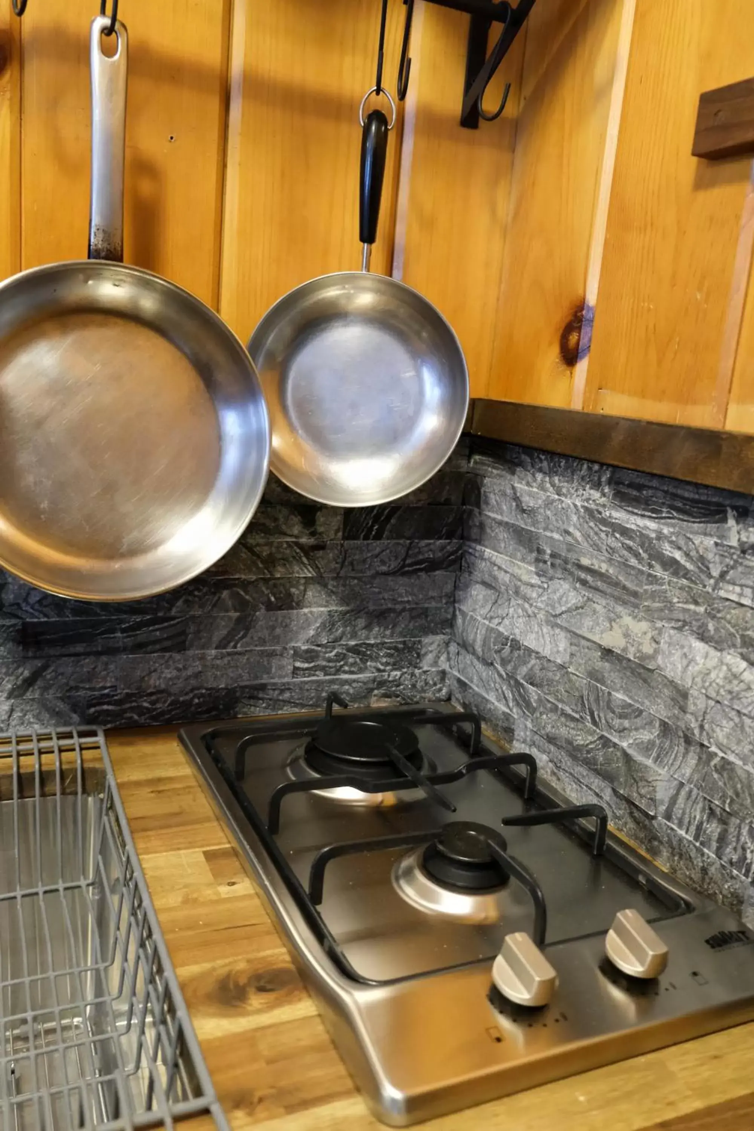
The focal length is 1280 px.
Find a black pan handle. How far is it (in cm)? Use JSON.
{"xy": [372, 178], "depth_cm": 101.9}
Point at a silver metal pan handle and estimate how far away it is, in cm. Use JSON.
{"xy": [108, 143], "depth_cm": 94.3}
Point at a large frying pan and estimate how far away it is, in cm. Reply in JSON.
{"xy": [361, 374], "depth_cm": 111.1}
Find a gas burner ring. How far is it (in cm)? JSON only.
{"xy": [354, 795], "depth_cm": 103.1}
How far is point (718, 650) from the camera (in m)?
0.900
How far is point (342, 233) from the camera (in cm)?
107.7
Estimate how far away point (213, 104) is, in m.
1.016
